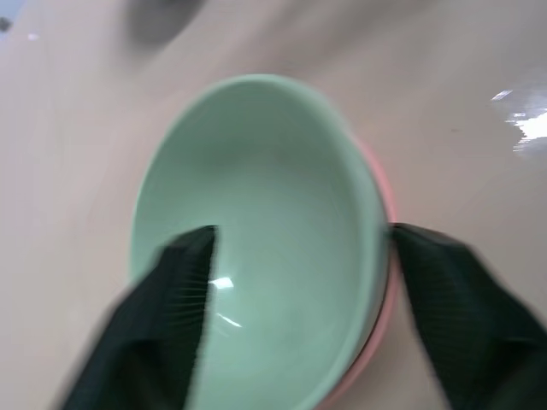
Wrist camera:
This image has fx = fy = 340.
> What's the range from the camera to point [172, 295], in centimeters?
Around 6.6 cm.
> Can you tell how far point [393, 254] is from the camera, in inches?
3.6 in.
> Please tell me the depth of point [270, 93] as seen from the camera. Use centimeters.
About 12.0 cm from the camera.
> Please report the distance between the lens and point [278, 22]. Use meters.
Maybe 0.250 m.
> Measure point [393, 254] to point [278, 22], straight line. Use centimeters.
Looks like 22.1 cm.
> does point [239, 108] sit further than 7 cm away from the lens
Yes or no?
yes
